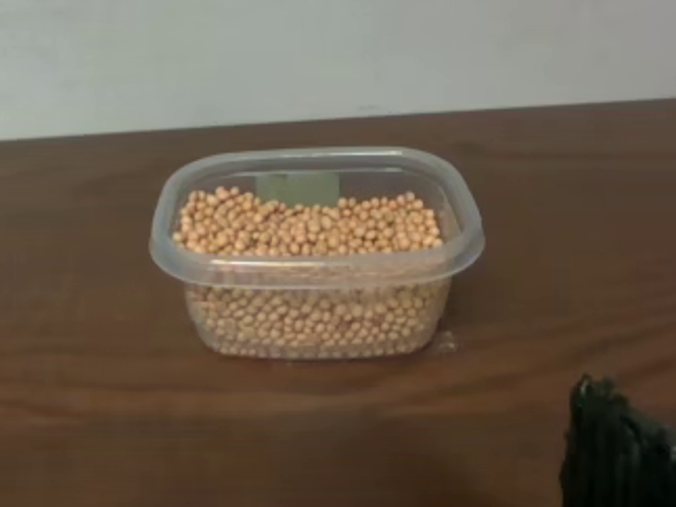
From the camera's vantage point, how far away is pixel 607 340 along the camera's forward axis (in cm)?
37.9

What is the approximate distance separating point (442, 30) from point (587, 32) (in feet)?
0.397

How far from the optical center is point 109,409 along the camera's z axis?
324 mm

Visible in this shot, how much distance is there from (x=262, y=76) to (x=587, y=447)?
0.537 m

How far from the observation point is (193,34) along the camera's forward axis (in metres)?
0.560

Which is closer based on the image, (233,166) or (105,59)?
(233,166)

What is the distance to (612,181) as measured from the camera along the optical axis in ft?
1.707

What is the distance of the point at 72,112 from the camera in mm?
582

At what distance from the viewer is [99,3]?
1.753ft

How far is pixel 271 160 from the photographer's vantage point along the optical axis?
0.391 meters

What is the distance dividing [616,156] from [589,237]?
127 mm

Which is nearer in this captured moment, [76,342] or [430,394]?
[430,394]

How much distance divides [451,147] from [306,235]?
0.242 meters

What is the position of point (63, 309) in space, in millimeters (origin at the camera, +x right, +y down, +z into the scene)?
(-164, 34, 388)

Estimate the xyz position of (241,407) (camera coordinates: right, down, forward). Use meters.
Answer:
(-0.047, 0.074, 0.329)

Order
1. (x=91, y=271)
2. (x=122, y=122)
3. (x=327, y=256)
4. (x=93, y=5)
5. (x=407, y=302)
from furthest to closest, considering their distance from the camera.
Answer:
(x=122, y=122) > (x=93, y=5) > (x=91, y=271) > (x=407, y=302) > (x=327, y=256)

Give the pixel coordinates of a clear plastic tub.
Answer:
[467,244]

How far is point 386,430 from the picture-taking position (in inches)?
12.68
